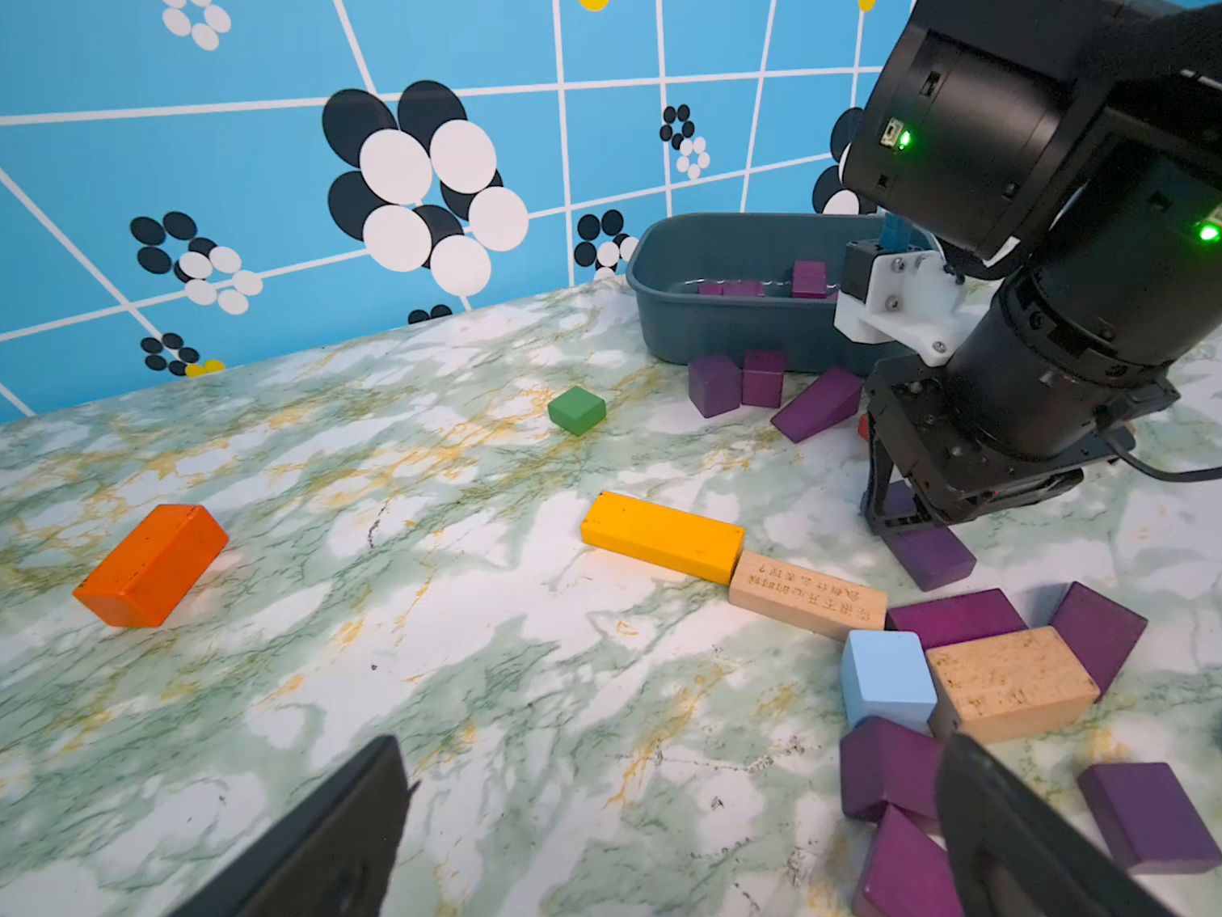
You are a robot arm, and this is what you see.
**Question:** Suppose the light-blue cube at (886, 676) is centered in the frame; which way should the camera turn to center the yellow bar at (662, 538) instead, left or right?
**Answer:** left

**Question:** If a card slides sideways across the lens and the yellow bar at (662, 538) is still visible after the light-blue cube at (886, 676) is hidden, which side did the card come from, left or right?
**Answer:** right

